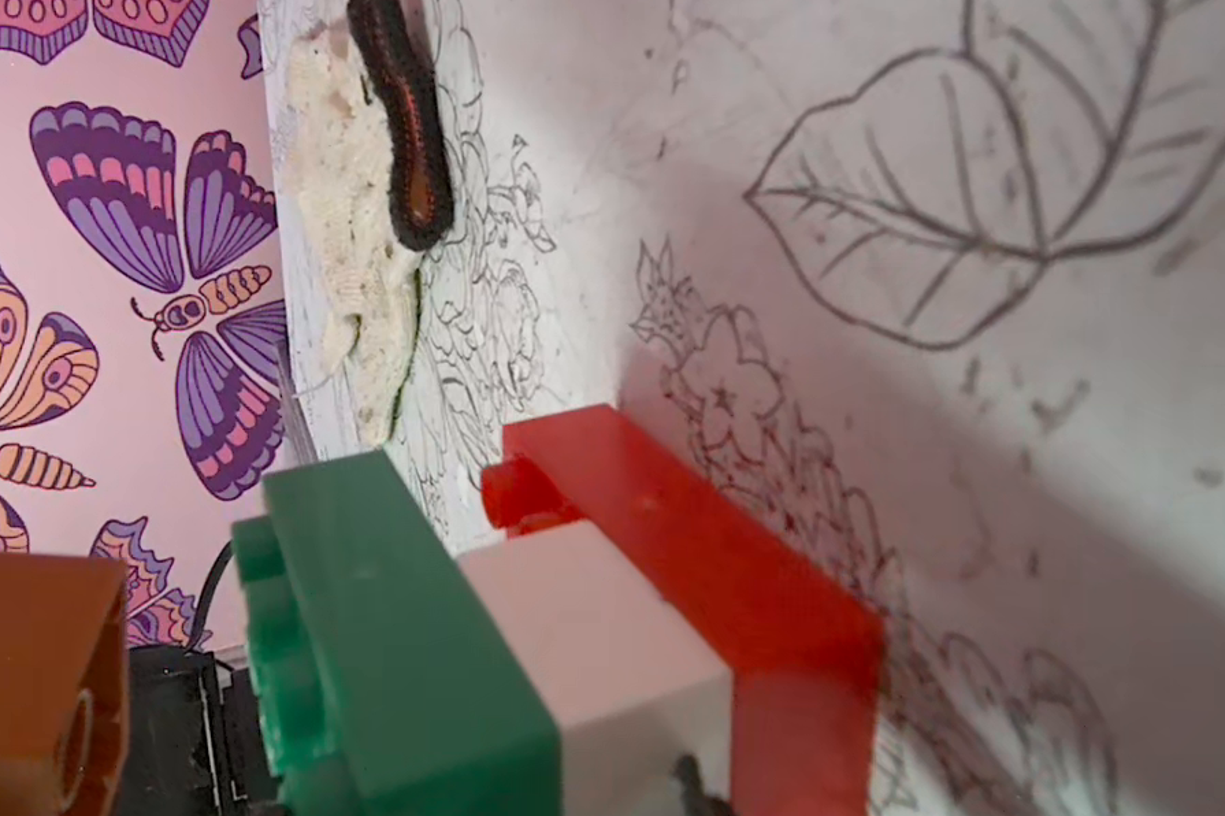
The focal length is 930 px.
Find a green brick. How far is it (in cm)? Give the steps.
Location: (398, 705)
Opposite edges: (279, 776), (549, 716)
Apparent size = sqrt((549 - 279)^2 + (776 - 716)^2) = 277 px
Actual size: about 2.6 cm
Distance = focal length * actual size / apparent size = 930 * 2.6 / 277 = 8.7 cm
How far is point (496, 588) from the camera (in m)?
0.107
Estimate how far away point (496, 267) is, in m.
0.204
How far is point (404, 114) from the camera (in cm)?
23.0
